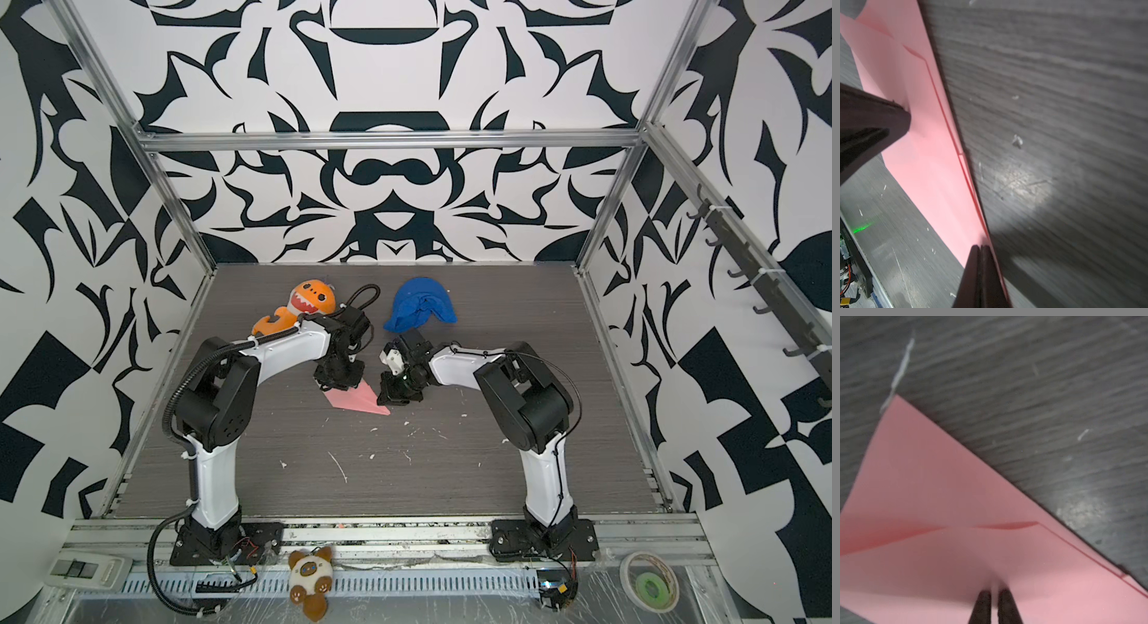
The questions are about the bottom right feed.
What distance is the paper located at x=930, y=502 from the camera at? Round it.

8 cm

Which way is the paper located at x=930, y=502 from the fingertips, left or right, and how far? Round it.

2 cm to the left

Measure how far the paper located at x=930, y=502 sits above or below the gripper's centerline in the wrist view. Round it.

5 cm up

